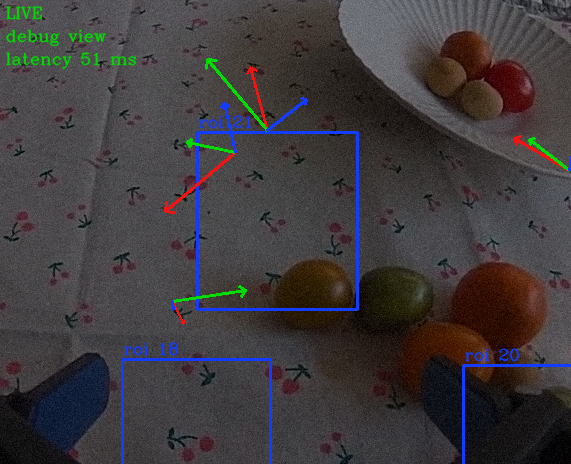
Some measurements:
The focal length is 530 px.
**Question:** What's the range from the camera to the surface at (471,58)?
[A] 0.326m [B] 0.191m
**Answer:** [A]

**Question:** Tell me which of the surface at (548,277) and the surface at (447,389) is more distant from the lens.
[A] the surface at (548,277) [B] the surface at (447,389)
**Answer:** [A]

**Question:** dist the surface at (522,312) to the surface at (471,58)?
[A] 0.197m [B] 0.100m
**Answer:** [A]

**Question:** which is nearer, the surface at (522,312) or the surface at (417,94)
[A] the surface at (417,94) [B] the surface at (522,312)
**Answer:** [B]

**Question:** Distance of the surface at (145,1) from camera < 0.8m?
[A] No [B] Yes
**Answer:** [B]

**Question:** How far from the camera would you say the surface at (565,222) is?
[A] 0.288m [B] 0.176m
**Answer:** [A]

